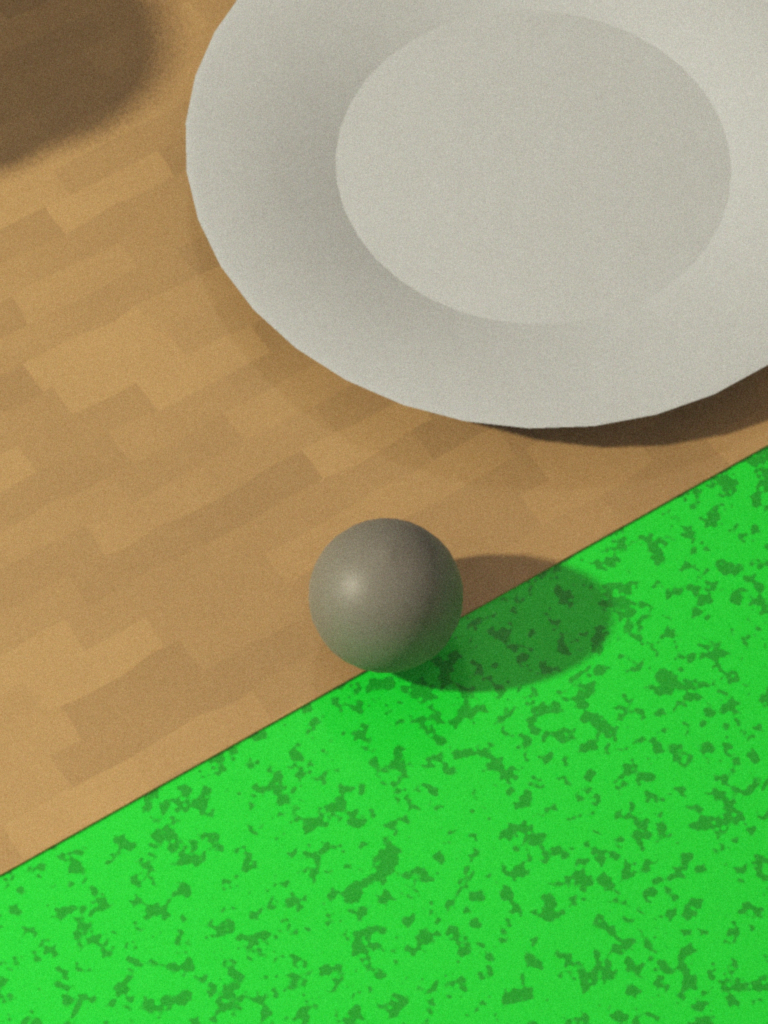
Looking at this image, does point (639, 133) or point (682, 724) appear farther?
point (639, 133)

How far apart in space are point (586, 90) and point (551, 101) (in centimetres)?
1.2

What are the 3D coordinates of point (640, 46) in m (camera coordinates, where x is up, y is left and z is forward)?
(0.147, -0.081, 1.032)

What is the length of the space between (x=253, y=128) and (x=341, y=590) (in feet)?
0.599

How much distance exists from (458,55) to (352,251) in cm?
8.5

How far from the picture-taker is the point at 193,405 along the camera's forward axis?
96.4 cm

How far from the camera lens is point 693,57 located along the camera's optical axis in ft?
3.371

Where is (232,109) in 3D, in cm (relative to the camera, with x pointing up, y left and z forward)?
(12.3, 4.6, 100.4)

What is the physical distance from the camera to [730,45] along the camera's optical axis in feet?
3.363

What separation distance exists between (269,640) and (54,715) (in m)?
0.064

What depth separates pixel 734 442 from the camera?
3.143 ft

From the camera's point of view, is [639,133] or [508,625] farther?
[639,133]

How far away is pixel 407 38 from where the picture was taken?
1032 millimetres

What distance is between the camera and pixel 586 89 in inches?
40.25

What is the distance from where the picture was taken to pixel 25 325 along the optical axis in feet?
3.210

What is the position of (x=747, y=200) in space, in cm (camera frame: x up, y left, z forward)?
(9.5, -11.1, 99.7)

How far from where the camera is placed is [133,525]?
942 millimetres

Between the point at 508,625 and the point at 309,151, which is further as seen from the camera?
the point at 309,151

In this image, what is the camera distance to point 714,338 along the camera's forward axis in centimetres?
96.2

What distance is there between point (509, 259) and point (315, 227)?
0.194 feet

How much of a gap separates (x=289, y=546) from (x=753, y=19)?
0.235m
